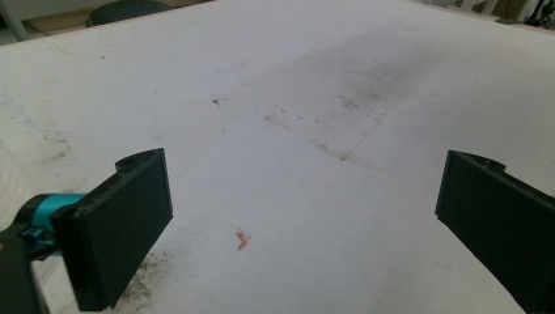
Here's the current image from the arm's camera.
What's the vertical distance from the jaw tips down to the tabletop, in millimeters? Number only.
52
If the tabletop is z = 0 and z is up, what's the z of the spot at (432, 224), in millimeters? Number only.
0
